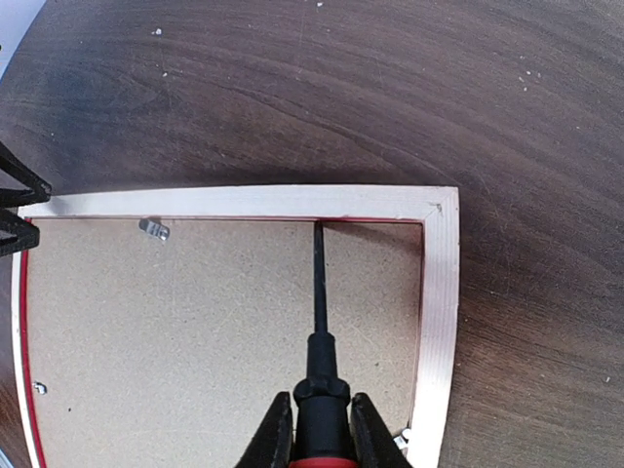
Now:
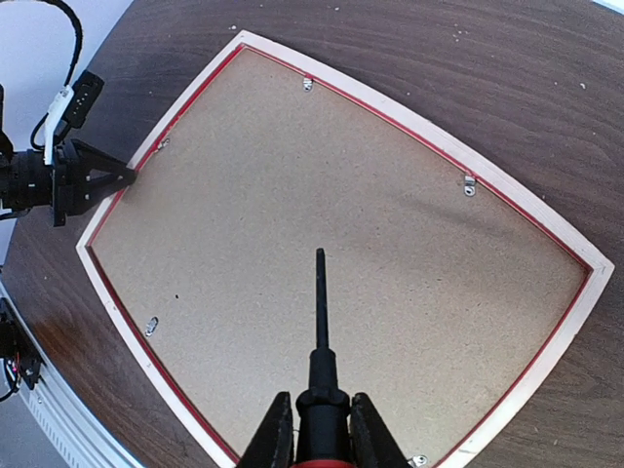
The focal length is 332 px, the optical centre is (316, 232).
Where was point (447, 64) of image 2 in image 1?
[510, 139]
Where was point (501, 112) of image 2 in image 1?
[584, 243]
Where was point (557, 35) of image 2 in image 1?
out of view
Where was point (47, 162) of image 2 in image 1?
out of view
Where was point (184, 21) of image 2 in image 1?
[101, 19]
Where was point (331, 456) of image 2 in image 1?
on the gripper
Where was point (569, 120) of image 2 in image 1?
out of view
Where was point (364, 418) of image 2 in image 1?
on the gripper
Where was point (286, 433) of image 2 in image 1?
on the gripper
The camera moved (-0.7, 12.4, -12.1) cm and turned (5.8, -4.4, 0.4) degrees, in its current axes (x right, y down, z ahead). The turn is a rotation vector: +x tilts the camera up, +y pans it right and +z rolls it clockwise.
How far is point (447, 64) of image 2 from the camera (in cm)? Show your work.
Same point in image 1: (510, 139)
Lens distortion: too large to triangulate
Estimated depth: about 27.2 cm
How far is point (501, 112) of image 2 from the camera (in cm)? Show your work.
Same point in image 1: (584, 243)
Lens distortion: too large to triangulate
Estimated depth: about 24.8 cm
